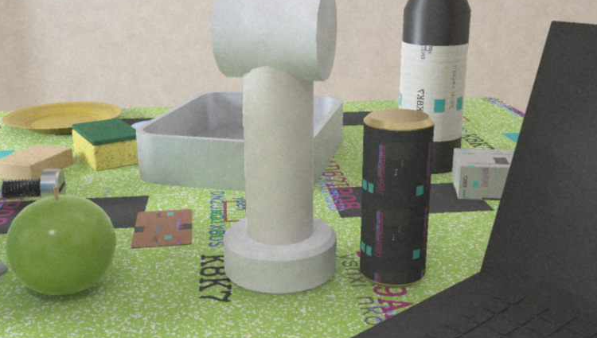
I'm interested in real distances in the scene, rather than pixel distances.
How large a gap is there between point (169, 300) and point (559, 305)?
0.936 ft

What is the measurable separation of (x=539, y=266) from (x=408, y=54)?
1.118 ft

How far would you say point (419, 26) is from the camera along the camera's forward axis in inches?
29.37

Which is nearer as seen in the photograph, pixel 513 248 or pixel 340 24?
pixel 513 248

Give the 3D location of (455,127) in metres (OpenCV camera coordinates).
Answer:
(0.183, -0.048, 0.782)

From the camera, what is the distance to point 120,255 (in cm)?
58.6

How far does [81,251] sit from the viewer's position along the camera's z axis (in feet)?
1.608

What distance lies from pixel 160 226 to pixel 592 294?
383 millimetres

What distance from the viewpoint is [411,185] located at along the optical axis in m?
0.498

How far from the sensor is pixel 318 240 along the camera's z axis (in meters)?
0.530

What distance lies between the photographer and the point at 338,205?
69.7 centimetres

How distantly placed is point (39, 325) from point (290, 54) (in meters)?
0.261

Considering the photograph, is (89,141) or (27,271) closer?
(27,271)

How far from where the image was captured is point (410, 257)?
0.517 metres

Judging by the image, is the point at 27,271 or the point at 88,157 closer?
the point at 27,271

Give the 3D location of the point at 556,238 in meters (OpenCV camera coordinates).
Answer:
(0.189, 0.051, 0.490)

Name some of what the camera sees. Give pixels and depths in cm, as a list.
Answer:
- can [396, 196]: 50.0 cm
- sponge [106, 143]: 80.1 cm
- box [33, 162]: 77.3 cm
- plate [60, 116]: 105.1 cm

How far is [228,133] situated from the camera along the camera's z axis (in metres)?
0.957
